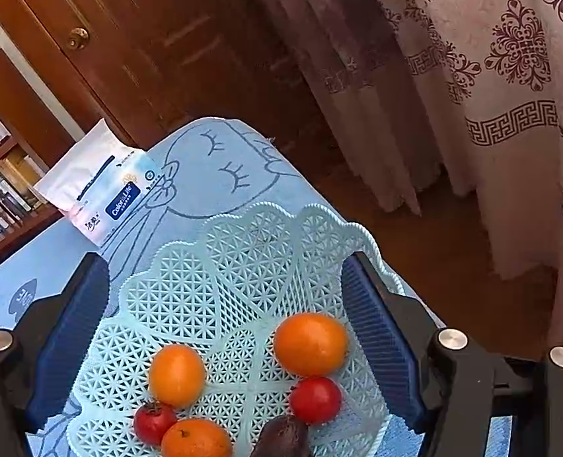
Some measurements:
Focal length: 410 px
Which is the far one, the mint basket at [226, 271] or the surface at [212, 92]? The surface at [212, 92]
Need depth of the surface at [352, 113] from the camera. 97.2 cm
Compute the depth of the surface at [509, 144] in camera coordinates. 58.5 cm
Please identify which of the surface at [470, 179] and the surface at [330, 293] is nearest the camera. The surface at [330, 293]
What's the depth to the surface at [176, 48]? 117.9 cm
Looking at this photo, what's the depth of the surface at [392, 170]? 104.4 cm
